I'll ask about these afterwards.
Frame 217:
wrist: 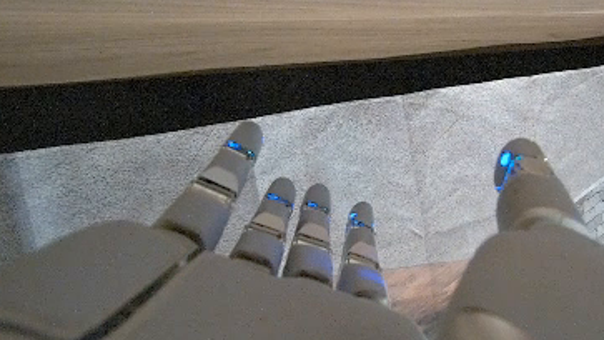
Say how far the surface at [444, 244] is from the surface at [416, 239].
roughly 49 mm
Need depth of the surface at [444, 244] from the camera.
Roughly 525 mm.
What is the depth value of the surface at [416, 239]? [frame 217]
519 mm, roughly.
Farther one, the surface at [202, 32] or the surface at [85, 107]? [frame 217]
The surface at [85, 107] is farther.
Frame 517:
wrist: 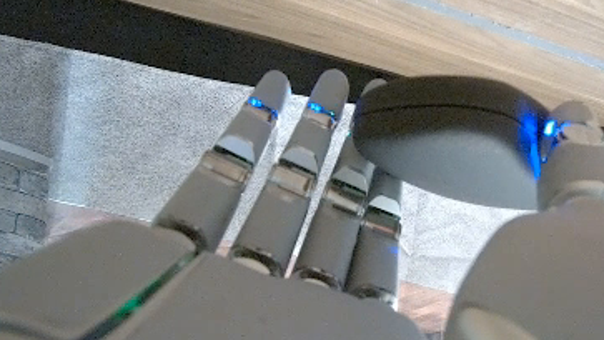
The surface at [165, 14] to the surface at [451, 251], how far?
Looks like 506 mm.
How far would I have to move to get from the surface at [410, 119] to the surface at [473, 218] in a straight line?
510 mm or so.
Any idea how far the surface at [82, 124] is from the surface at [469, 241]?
Estimated: 541 mm.
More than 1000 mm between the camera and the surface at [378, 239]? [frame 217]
nope
